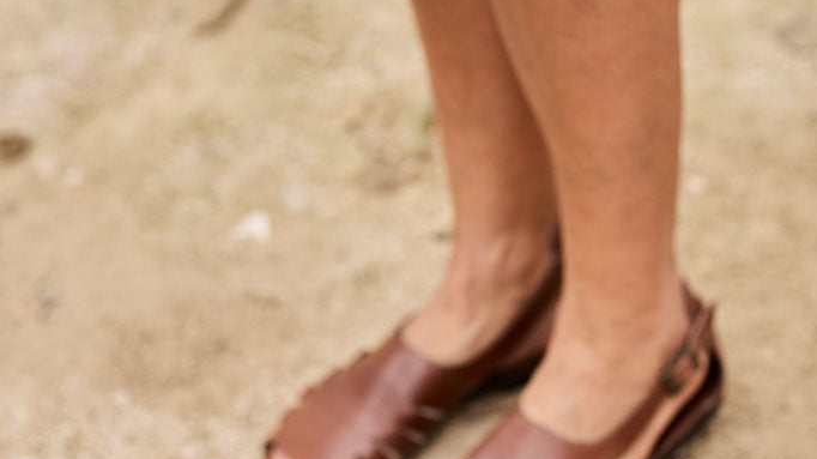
<question>what is distance between the brown leather sandal at pixel (397, 404) and the ankle strap at pixel (666, 376)
[cm]</question>
<answer>about 15 cm</answer>
<question>what is distance between the spot at (715, 201) and the spot at (211, 84)
[cm]</question>
<answer>about 38 cm</answer>
<question>what is distance between the spot at (85, 168) and the spot at (64, 240)
[cm]</question>
<answer>about 7 cm</answer>
